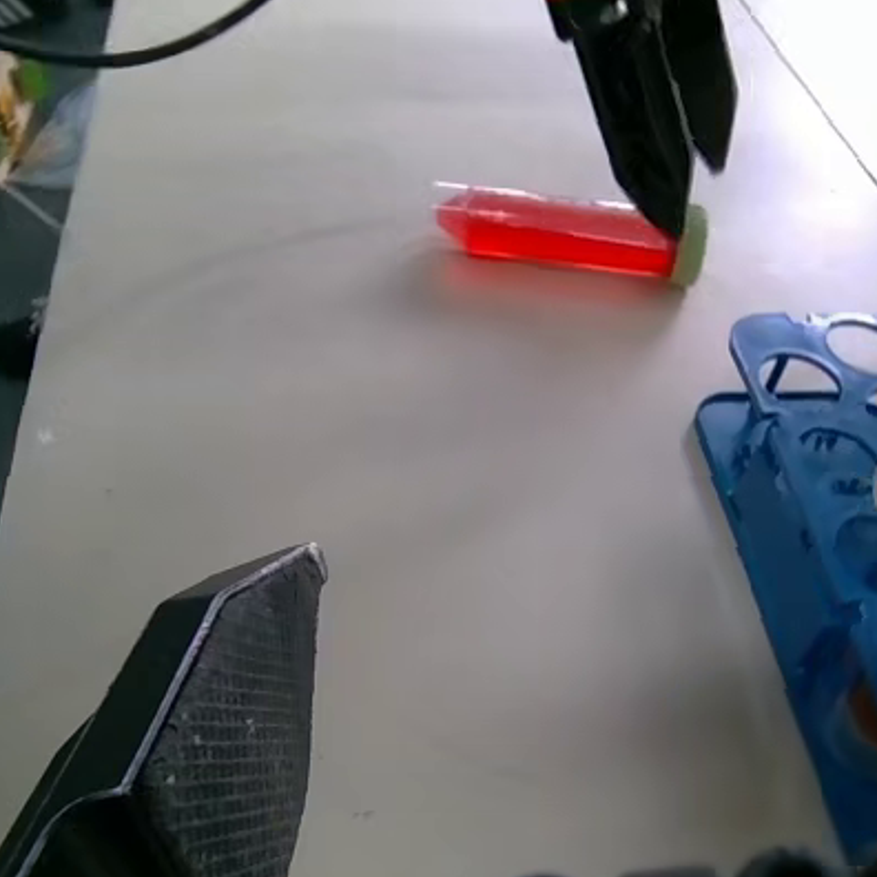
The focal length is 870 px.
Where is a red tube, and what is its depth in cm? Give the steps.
Location: (506, 224)
Edge pixels: (440, 223), (702, 247)
Span in the image = sqrt((702 - 440)^2 + (247 - 223)^2) = 263 px
Physical span ≈ 10.9 cm
Distance = focal length * physical span / span in the image = 870 * 10.9 / 263 = 36.1 cm
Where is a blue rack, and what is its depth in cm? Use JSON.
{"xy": [796, 450], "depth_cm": 27.0}
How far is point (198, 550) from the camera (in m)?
0.264
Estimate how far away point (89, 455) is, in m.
0.277
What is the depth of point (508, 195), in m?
0.357
